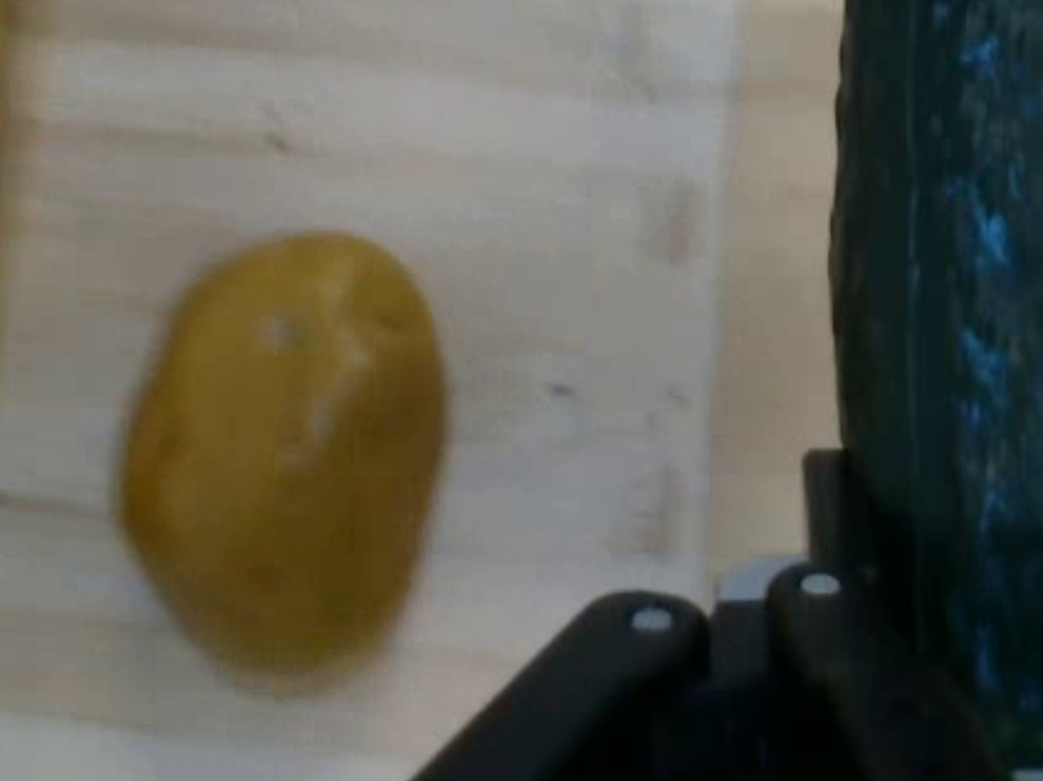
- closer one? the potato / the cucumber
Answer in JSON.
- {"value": "cucumber"}
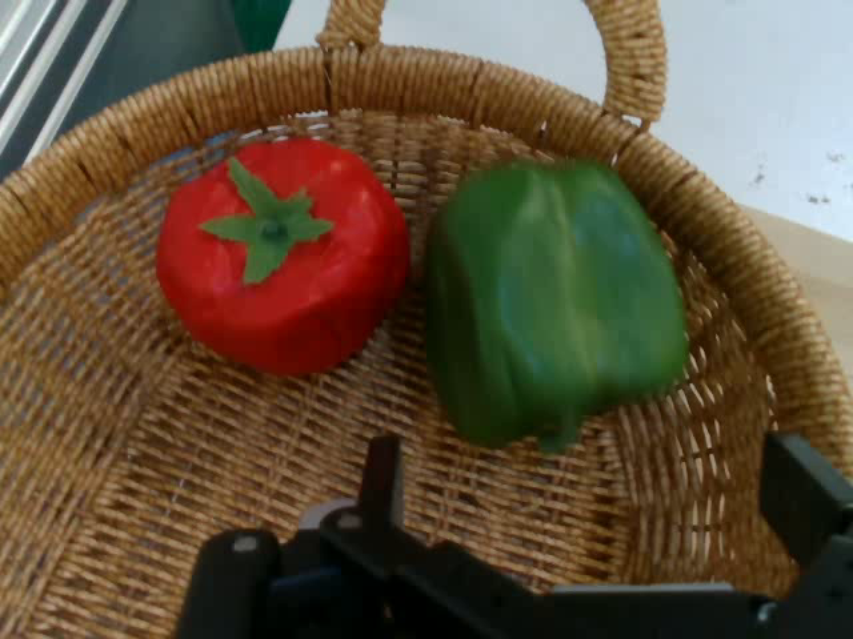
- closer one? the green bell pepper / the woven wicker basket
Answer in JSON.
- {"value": "green bell pepper"}
